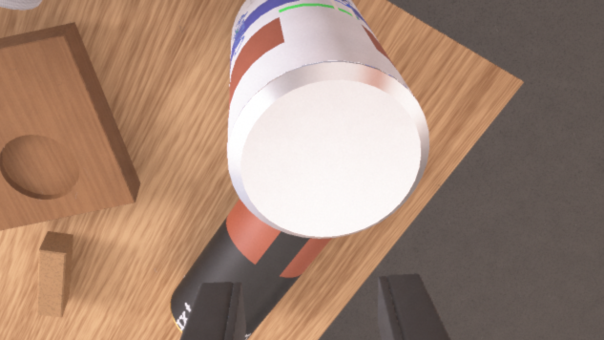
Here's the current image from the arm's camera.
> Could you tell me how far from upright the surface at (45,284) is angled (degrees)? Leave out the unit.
90
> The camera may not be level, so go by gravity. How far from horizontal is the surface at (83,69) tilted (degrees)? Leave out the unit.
88
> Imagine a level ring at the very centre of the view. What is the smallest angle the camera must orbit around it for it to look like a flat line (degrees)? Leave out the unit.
58
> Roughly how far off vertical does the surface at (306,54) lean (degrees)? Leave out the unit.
0
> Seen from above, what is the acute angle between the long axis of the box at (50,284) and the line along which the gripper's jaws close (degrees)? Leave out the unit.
73
